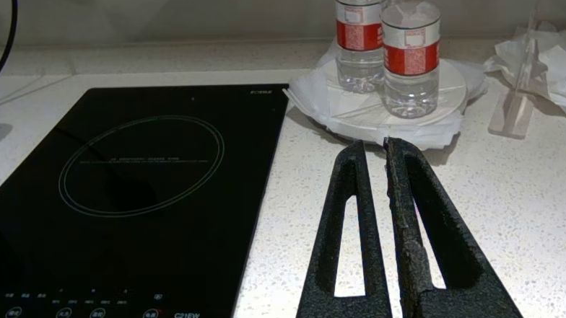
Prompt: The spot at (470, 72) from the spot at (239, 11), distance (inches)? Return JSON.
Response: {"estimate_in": 13.6}

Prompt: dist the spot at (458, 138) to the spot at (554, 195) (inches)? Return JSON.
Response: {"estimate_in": 5.2}

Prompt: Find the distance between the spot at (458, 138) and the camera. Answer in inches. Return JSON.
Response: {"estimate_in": 21.5}

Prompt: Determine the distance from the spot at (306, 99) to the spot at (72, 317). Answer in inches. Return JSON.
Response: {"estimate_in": 13.3}

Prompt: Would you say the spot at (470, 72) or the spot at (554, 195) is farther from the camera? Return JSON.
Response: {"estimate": "spot at (470, 72)"}

